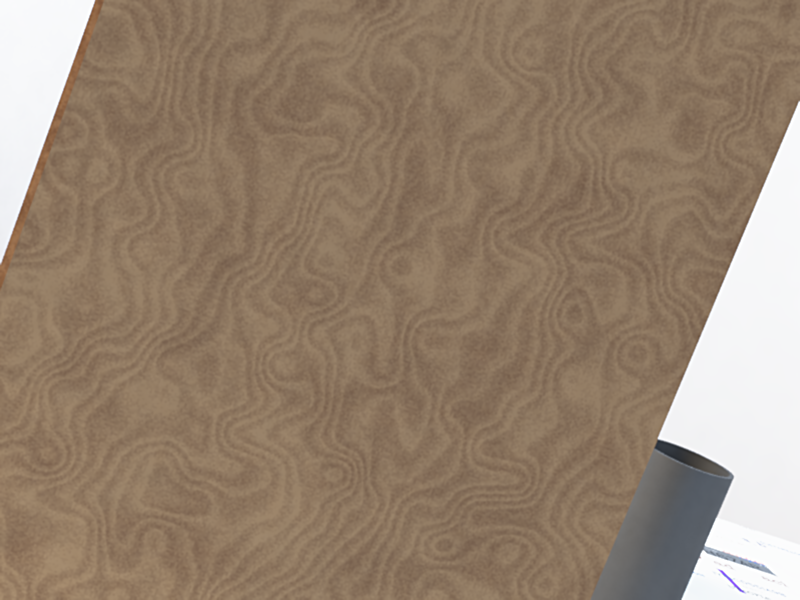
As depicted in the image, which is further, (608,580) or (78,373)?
(608,580)

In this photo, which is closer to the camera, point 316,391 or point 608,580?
point 316,391

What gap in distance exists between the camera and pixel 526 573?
0.739 meters

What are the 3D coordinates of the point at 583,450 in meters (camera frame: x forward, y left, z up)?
(0.732, -0.073, -0.060)

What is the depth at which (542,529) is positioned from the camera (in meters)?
0.736

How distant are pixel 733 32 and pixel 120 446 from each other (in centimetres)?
28.4

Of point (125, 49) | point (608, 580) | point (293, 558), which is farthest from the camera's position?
point (608, 580)

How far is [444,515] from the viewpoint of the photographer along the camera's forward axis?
73.0 centimetres

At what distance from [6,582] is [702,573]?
0.827 metres

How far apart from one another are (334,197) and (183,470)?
0.399 ft

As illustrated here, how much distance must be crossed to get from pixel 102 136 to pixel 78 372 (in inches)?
3.58

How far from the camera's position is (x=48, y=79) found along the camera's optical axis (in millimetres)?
4720

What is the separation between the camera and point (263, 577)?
727 millimetres

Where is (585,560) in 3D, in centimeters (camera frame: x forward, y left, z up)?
(74.1, -7.5, -10.5)

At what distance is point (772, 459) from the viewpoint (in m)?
4.978

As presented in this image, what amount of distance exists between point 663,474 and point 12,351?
0.608 metres

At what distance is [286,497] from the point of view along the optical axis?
721 mm

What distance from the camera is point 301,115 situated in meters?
0.692

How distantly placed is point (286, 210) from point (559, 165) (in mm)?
106

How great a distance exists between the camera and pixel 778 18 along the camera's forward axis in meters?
0.706

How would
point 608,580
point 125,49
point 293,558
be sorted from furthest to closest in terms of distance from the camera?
point 608,580 > point 293,558 > point 125,49

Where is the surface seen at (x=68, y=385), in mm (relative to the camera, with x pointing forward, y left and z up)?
(702, 126, -33)
